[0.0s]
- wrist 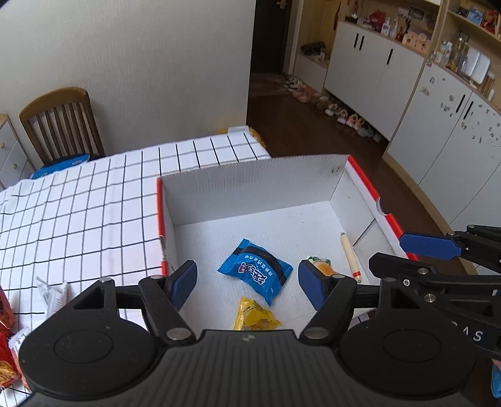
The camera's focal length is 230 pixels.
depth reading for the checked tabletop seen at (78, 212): 322 mm
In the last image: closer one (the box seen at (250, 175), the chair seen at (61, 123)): The box
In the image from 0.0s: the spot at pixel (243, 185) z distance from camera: 295 mm
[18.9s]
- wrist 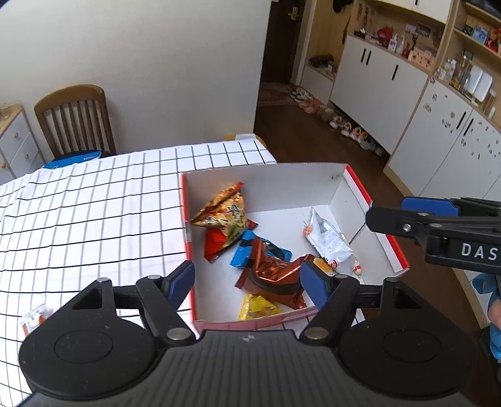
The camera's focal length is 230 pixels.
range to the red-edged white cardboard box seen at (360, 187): 315 mm
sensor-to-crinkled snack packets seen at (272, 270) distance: 252 mm
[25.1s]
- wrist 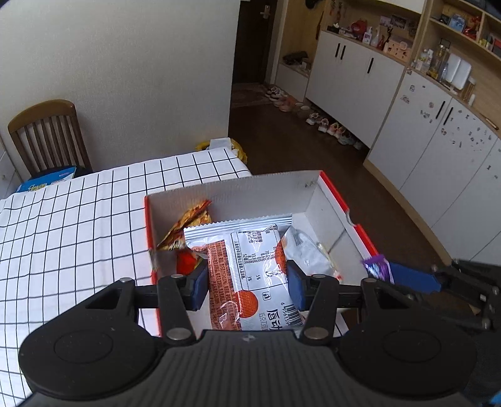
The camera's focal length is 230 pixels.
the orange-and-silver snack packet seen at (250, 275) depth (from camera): 127 mm
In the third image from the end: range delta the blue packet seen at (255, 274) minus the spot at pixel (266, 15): -1560 mm
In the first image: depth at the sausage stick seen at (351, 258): 301 mm
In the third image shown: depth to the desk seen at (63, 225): 326 mm
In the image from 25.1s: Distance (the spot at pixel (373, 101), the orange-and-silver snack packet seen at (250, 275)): 1780 mm
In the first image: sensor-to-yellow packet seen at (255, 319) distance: 220 mm
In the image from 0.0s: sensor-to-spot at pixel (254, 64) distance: 2254 mm
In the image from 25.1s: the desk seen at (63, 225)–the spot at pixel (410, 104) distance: 1758 mm
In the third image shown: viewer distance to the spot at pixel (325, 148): 1810 mm
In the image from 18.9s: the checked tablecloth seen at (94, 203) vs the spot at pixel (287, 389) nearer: The spot at pixel (287, 389)
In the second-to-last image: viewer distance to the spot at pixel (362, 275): 320 mm
